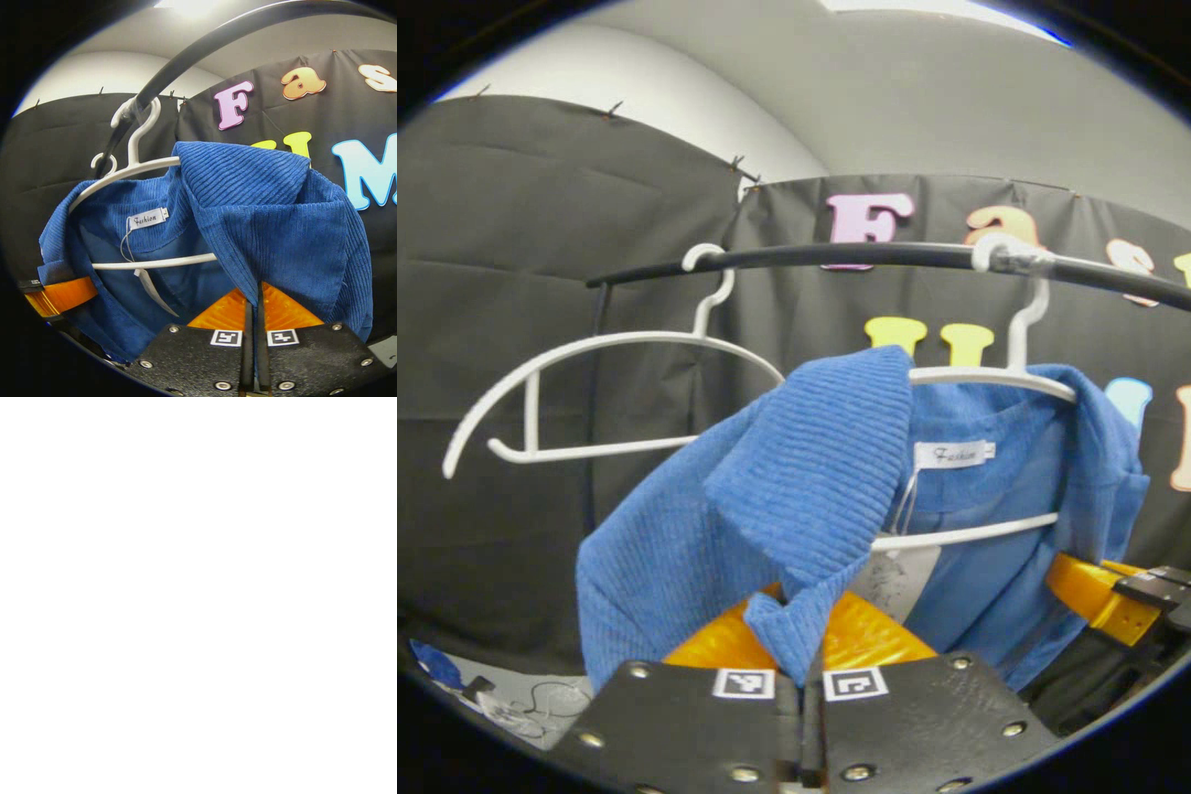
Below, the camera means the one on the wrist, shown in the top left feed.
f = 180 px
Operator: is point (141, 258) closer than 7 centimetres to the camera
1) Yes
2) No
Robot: 2
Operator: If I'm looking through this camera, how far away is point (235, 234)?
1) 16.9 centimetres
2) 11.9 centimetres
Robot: 2
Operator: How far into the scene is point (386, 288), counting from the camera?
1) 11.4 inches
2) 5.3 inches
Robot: 1
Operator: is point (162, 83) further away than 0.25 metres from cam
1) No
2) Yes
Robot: 1
